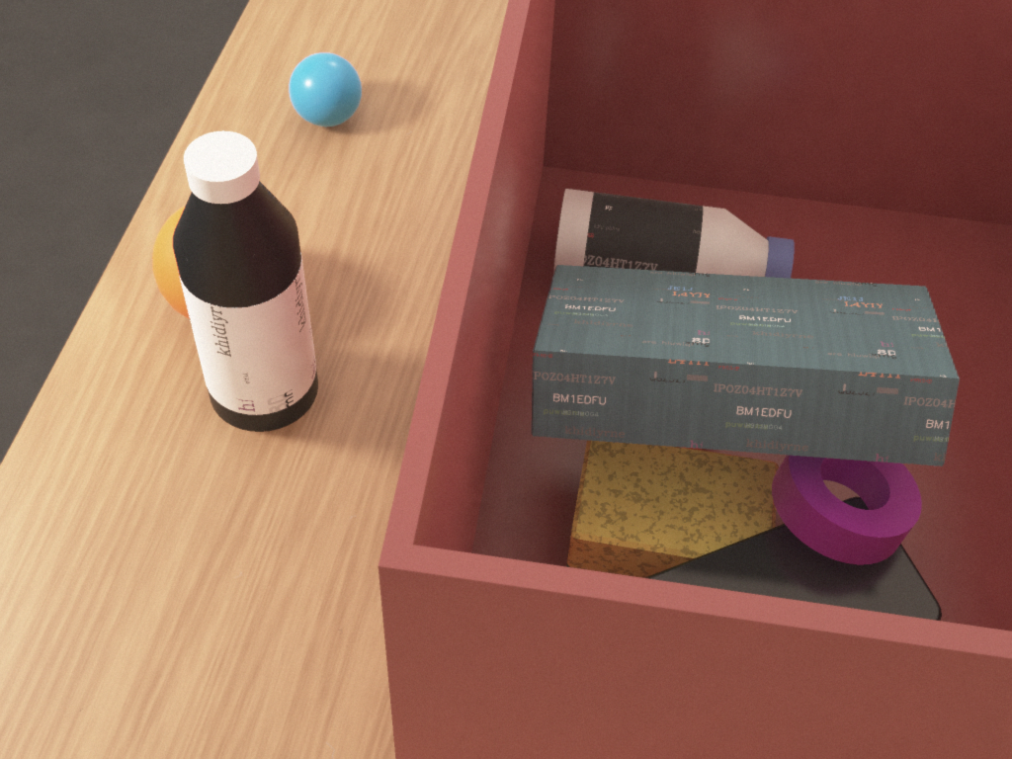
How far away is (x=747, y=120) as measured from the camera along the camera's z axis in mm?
742

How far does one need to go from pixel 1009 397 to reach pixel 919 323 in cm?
16.4

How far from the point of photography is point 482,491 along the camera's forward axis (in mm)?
656

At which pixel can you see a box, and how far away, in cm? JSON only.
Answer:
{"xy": [743, 365], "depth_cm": 53.1}

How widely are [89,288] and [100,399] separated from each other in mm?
910

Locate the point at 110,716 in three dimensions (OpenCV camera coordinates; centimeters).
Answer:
(-17.2, 14.7, 58.6)

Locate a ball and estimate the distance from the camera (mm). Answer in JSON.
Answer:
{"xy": [325, 89], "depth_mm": 778}

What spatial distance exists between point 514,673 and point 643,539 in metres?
0.183

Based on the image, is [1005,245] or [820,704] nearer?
[820,704]

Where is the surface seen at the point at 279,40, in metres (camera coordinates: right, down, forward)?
(-0.144, -0.216, 0.857)

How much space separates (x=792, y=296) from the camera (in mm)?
590

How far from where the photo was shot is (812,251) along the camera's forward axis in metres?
0.758

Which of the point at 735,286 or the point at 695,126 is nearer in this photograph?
the point at 735,286

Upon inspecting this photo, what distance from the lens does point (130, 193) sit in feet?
5.375

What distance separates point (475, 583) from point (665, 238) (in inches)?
13.62

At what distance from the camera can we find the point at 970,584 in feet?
2.082

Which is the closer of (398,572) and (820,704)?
(398,572)

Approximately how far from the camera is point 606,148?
774mm

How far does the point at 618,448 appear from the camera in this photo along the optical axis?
0.630 metres
